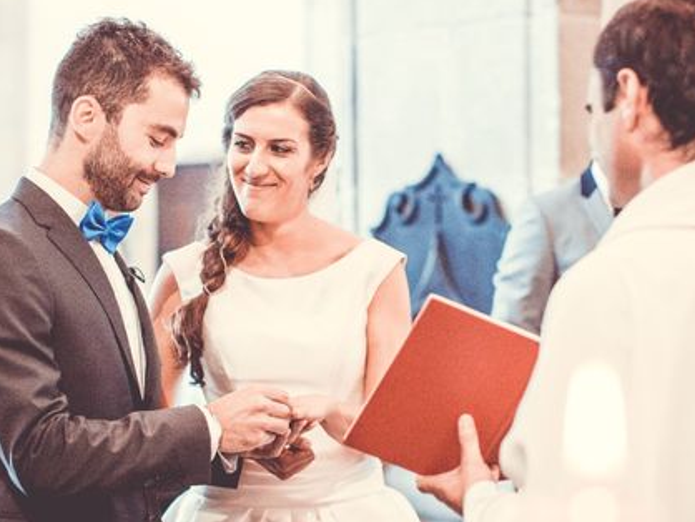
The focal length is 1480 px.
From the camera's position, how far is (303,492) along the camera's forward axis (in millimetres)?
2889

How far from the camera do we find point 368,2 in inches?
192

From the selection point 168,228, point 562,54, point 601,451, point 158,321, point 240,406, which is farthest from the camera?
point 168,228

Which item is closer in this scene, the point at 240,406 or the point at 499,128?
the point at 240,406

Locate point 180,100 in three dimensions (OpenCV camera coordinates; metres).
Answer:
(-0.29, -0.28, 2.55)

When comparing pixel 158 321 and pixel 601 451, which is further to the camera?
pixel 158 321

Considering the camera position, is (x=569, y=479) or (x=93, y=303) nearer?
(x=569, y=479)

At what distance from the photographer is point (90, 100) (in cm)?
246

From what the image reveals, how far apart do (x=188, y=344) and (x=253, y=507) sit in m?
0.35

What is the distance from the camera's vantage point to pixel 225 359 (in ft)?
9.65

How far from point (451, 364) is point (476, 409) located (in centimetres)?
7

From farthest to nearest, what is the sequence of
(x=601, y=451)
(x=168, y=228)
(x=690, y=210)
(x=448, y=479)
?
(x=168, y=228) > (x=448, y=479) > (x=690, y=210) > (x=601, y=451)

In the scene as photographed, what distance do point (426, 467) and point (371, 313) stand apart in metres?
0.83

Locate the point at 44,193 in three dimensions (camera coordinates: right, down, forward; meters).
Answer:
(-0.51, -0.11, 2.45)

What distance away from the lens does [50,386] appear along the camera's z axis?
225 centimetres

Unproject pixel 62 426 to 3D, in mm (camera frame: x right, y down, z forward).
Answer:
(-436, 253, 2245)

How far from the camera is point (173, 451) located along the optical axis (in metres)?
2.35

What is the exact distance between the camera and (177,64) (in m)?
2.55

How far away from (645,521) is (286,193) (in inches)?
85.8

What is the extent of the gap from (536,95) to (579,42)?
0.67 ft

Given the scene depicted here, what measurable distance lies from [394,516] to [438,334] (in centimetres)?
90

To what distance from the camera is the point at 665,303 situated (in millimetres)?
1652

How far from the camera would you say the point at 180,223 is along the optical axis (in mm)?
12678
